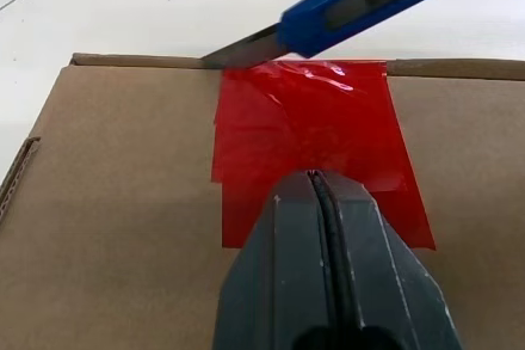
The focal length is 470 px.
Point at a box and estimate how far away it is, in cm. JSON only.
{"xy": [73, 332], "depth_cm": 8.7}
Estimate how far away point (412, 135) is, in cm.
12.1
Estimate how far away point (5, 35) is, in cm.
22.6
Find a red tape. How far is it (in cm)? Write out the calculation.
Pixel: (288, 115)
Endpoints: (214, 153), (407, 155)
Size in pixels = √((407 − 214)² + (155 − 153)²) = 193 px
Physical size ≈ 4.8 cm
Distance = focal length × physical size / size in pixels = 470 × 4.8 / 193 = 11.7 cm
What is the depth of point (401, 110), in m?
0.126
